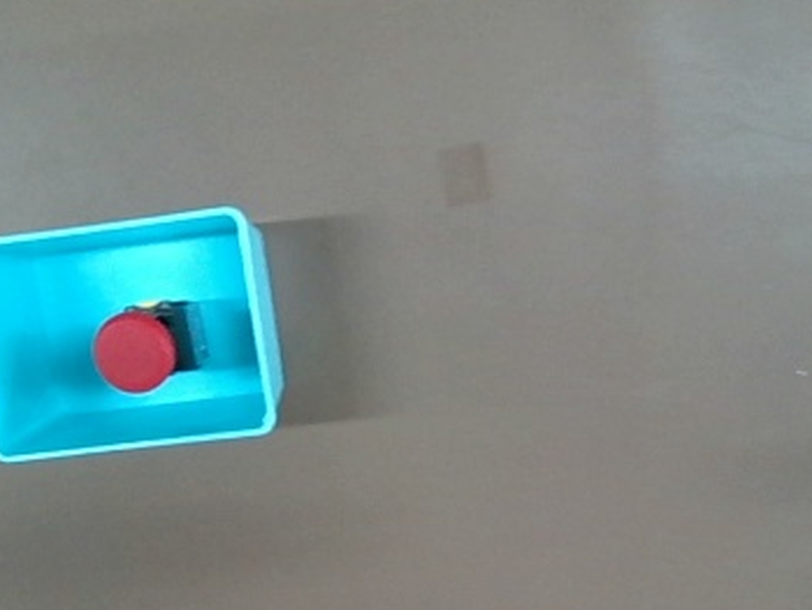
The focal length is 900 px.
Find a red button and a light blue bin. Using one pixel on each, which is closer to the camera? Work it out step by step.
Red button: pixel (133, 344), depth ≈ 42.1 cm
Light blue bin: pixel (35, 295), depth ≈ 49.1 cm
Depths: 42.1 < 49.1
Answer: red button
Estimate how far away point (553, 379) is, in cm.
49.2
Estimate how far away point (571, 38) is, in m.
0.45
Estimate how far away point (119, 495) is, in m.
0.52
